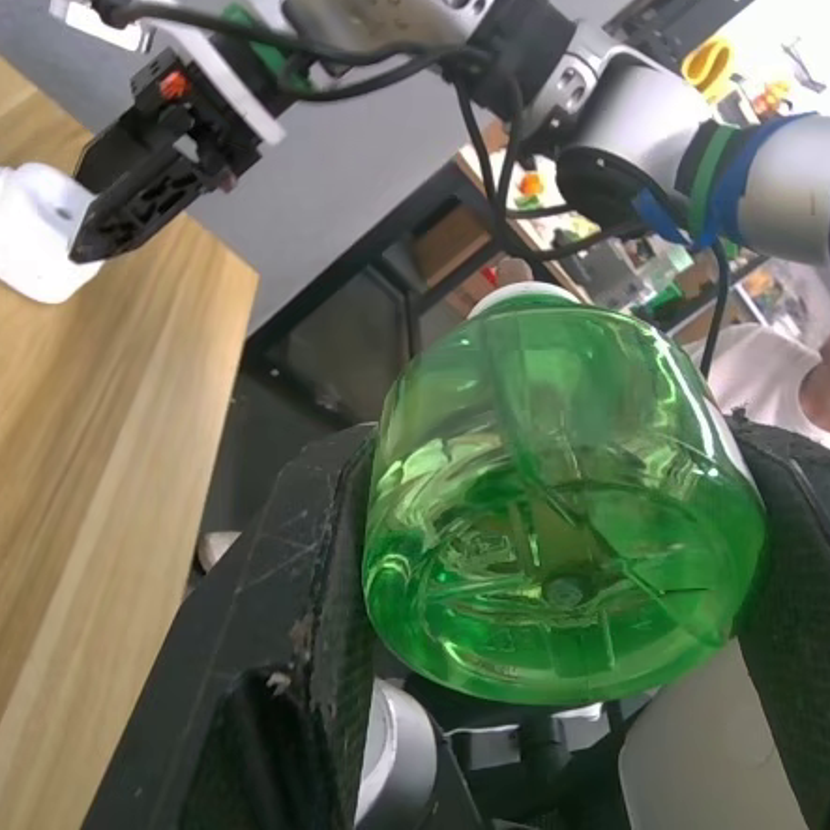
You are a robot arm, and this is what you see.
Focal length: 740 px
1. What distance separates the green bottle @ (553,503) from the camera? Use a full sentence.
Looking through the camera, the green bottle @ (553,503) is about 0.071 metres away.
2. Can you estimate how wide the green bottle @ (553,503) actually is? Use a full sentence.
Width-wise, the green bottle @ (553,503) comes in at 0.041 metres.
